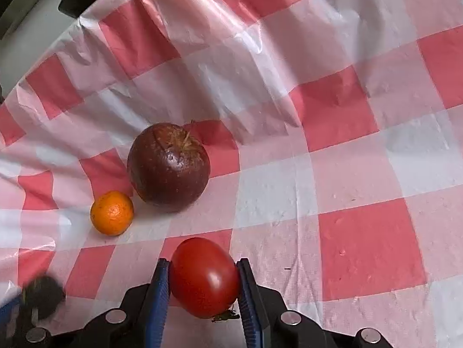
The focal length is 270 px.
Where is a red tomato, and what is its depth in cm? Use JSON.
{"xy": [204, 275], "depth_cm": 9.9}
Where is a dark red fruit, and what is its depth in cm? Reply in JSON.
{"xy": [168, 169], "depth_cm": 18.0}
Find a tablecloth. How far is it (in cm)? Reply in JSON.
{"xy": [395, 108], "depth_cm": 14.2}
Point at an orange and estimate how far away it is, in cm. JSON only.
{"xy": [112, 212], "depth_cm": 21.8}
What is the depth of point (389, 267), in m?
0.104
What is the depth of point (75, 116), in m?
0.223
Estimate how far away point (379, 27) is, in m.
0.114
